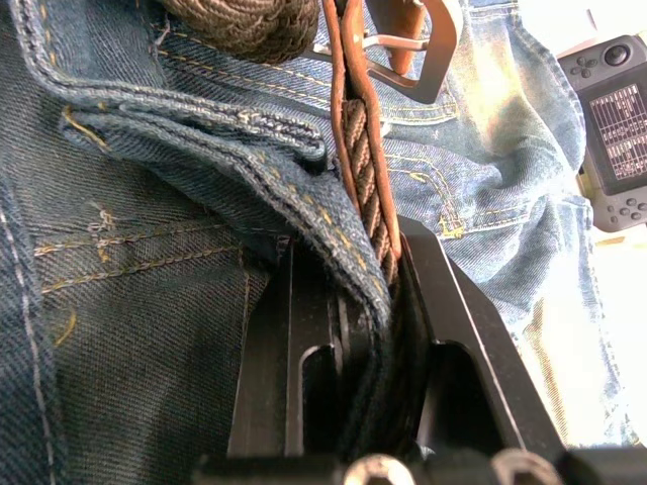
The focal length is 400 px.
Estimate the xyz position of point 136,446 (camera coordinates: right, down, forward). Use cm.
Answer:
(-3.9, 4.4, 8.2)

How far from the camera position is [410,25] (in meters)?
0.092

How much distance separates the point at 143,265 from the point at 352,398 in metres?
0.057

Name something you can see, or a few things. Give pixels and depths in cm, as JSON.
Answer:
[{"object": "buckle", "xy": [409, 45], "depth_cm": 9.6}, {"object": "denim shorts", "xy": [153, 263], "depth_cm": 9.2}]

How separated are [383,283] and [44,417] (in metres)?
0.068

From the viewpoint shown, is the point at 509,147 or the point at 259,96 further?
the point at 509,147

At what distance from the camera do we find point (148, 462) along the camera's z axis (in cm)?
8.2

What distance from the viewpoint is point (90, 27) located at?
8.5 centimetres

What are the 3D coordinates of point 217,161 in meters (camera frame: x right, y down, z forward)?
(-0.018, -0.013, 0.069)

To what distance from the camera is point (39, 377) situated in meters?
0.074

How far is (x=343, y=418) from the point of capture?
2.59 inches

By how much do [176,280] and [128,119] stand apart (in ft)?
0.126

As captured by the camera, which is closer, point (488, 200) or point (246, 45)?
point (246, 45)

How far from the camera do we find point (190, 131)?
0.226 feet

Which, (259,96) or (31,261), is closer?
(31,261)

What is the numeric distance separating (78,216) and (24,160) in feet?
0.049

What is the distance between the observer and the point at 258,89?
12.4cm

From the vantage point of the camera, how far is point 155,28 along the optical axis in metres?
0.104
